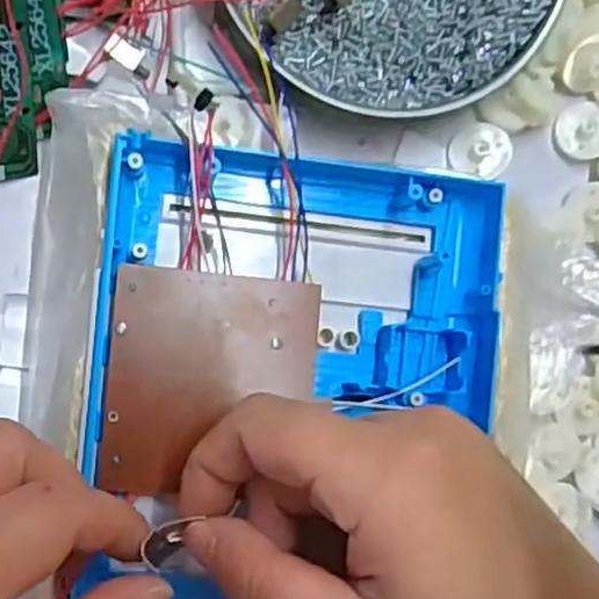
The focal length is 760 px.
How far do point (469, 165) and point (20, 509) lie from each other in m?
0.218

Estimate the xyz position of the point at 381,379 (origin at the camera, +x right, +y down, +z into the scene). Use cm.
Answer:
(2.7, 2.8, 26.7)

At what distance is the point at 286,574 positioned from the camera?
0.191m

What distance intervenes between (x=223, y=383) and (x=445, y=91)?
0.483 feet

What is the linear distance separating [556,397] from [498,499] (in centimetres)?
12.7

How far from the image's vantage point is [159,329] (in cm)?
24.4

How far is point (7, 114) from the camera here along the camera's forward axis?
0.847 feet

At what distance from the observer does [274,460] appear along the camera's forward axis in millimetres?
192

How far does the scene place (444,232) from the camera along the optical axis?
27.8cm

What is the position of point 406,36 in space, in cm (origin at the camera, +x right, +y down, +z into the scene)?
(3.9, -9.9, 31.1)

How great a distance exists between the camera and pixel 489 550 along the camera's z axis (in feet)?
0.578

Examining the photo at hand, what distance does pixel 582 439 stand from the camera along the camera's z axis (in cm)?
31.4

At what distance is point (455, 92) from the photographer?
0.311 meters

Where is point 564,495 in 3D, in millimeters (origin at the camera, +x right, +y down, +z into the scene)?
(102, 78, 306)

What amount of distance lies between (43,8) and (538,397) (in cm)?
22.7

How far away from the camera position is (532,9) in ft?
1.006
